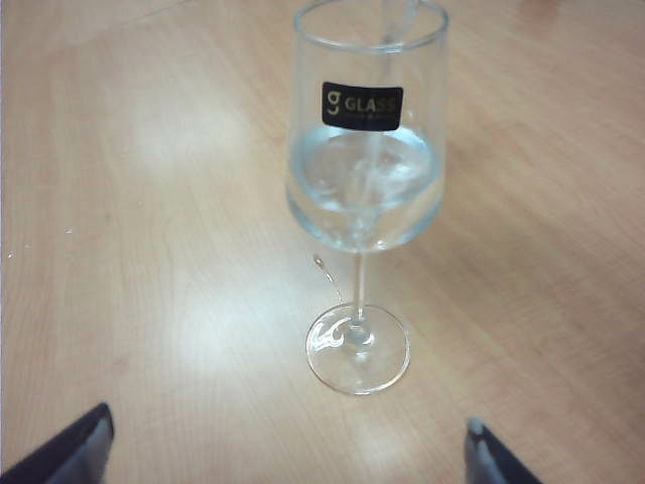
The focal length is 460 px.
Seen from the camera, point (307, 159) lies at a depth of 19.2 centimetres.
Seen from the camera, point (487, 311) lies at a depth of 34.9 centimetres.
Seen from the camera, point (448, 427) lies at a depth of 28.6 centimetres.
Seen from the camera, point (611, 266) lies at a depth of 37.8 centimetres.
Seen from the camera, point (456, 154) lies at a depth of 50.2 centimetres.
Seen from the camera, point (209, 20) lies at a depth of 82.2 centimetres.
